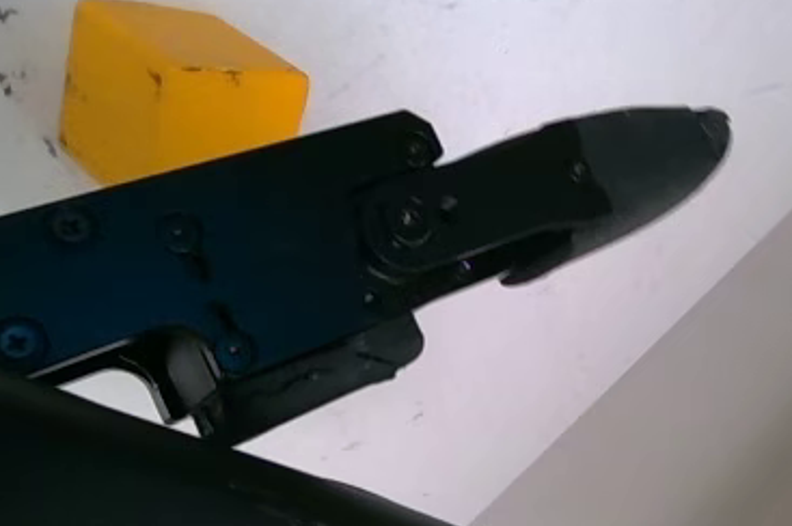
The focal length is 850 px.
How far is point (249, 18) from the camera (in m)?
0.279
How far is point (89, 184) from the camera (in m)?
0.273
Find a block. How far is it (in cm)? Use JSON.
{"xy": [175, 87], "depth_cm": 21.9}
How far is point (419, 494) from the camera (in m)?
0.593
